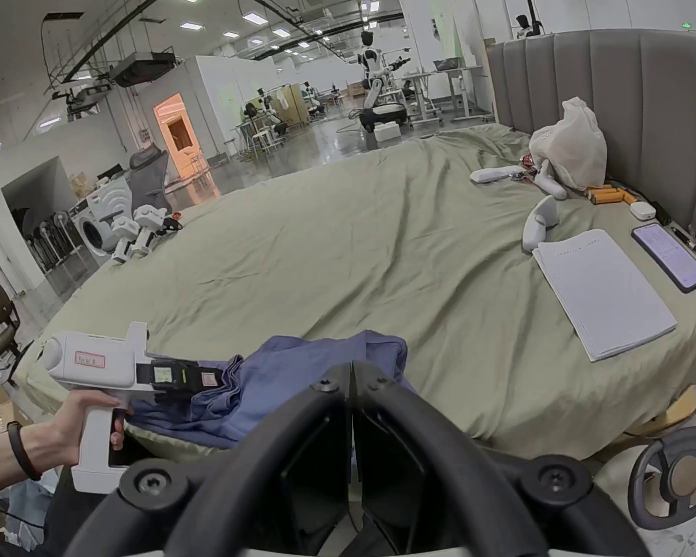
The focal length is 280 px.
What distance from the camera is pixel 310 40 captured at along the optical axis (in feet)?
17.35

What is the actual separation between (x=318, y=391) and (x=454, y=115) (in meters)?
4.56

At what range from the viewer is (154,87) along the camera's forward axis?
5.14 meters

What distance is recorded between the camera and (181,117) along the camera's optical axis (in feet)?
18.85

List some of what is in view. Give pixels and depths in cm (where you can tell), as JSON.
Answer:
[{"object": "phone", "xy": [668, 258]}, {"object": "white bag", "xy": [566, 147], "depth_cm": 42.0}, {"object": "shirt", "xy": [292, 377]}]

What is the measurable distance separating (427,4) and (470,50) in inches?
97.62

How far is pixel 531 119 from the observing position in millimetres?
711

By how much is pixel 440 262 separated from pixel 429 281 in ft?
0.16

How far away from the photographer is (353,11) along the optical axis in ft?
15.91

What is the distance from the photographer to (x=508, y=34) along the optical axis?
5.228ft

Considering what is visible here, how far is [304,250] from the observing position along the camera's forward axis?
1.984ft

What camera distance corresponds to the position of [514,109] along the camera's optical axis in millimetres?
797

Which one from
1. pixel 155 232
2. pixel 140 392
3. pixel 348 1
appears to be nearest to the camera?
pixel 140 392

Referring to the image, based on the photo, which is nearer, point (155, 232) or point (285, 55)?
point (155, 232)

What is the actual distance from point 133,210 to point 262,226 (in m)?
2.02

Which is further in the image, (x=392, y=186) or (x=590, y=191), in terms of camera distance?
(x=392, y=186)

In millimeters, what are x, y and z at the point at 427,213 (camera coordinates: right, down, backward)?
(170, -137, -579)

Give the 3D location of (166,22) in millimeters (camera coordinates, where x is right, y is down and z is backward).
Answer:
(-4751, -6185, -4096)
